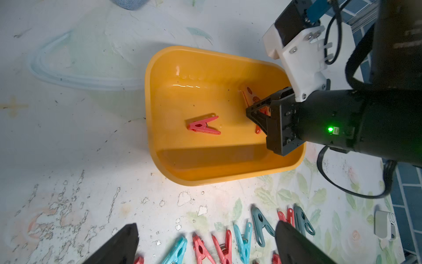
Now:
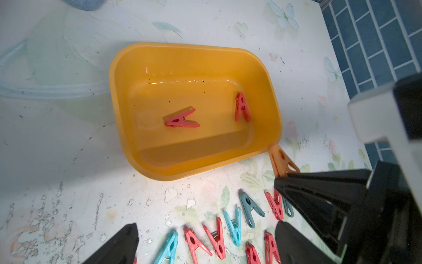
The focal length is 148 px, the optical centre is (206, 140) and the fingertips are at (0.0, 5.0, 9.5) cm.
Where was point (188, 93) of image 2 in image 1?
[212, 100]
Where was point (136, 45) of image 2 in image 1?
[173, 48]
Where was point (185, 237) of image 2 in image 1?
[193, 245]
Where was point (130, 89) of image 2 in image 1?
[159, 89]
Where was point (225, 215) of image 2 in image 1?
[236, 228]
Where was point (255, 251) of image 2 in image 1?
out of view
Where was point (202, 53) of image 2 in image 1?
[232, 63]
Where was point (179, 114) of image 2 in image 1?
[202, 119]
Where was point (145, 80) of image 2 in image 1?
[174, 81]
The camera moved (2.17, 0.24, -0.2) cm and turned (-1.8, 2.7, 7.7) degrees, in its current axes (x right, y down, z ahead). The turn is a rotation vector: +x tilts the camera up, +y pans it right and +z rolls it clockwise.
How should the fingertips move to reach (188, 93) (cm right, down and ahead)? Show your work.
Same point in image 1: (212, 100)
Lens distortion: small, but non-square pixels can throw off triangulation
Depth ≈ 26.4 cm
Right of the camera ≈ -3.3 cm
Down from the camera ≈ -7.8 cm
From the fingertips = (right, down, depth) − fingertips = (-3.3, -7.8, 26.4) − (0.0, 5.0, 9.5) = (-3.3, -12.8, 16.9) cm
Between the fingers? no
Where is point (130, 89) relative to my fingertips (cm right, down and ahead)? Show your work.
Same point in image 1: (159, 89)
Lens distortion: small
With the camera's turn undone = (159, 89) rotated by (1.8, -2.7, -7.7) degrees = (144, 90)
Shift in x = 144 − 130 = 14 px
Pixels from centre = 144 − 206 = -62 px
Depth = (focal length × move right − pixels from centre × move ahead) / shift = (148 × 2.17 − (-62) × (-0.2)) / 14 = (321.16 − 12.4) / 14 = 308.76 / 14 = 22.1 cm
Right of the camera ≈ -11.3 cm
Down from the camera ≈ -7.0 cm
From the fingertips = (right, down, depth) − fingertips = (-11.3, -7.0, 22.1) − (0.0, 5.0, 9.5) = (-11.3, -12.0, 12.6) cm
Between the fingers? no
